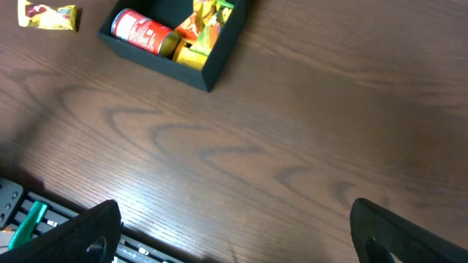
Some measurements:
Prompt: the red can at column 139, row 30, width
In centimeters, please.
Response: 5.1 cm

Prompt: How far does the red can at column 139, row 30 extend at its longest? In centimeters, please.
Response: 10.9 cm

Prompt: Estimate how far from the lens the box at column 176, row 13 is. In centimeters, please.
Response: 47.8 cm

